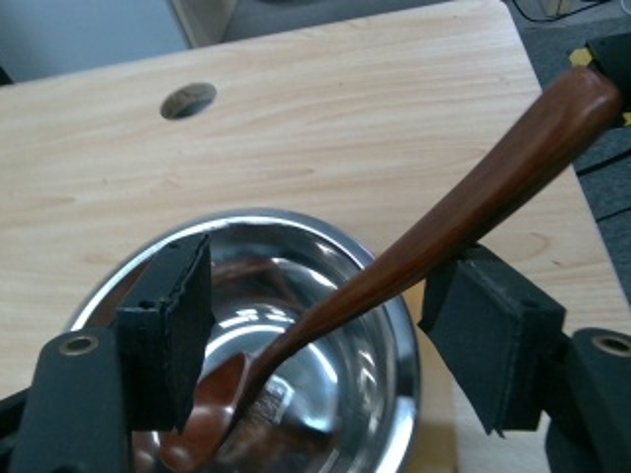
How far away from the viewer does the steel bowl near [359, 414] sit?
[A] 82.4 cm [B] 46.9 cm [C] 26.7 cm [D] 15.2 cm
D
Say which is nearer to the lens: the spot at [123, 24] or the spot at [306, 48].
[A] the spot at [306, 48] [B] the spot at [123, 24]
A
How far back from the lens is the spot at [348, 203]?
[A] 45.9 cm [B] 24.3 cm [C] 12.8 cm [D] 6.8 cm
B
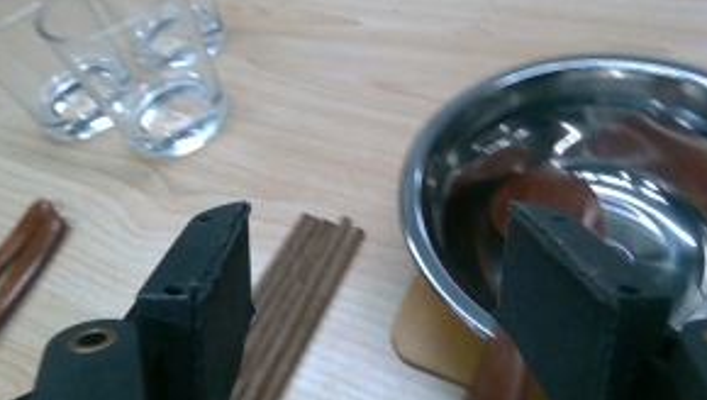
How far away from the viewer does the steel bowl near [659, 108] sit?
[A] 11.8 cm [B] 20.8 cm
B
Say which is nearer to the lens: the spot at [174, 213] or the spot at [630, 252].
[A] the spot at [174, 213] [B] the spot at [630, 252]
B
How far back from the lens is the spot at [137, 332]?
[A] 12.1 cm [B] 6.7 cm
B
